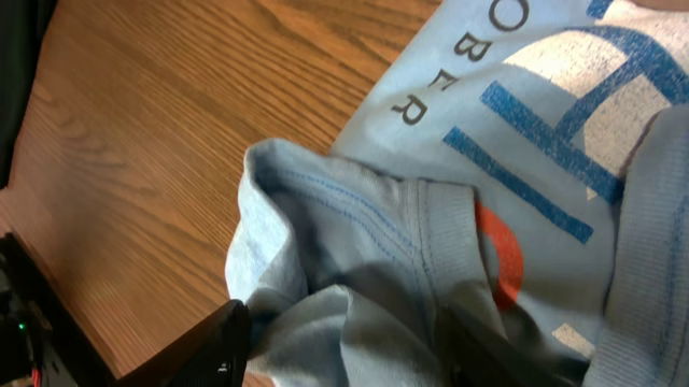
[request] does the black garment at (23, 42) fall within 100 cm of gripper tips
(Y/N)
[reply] Y
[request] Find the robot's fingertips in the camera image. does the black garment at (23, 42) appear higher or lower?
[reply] higher
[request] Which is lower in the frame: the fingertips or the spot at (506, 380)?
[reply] the spot at (506, 380)
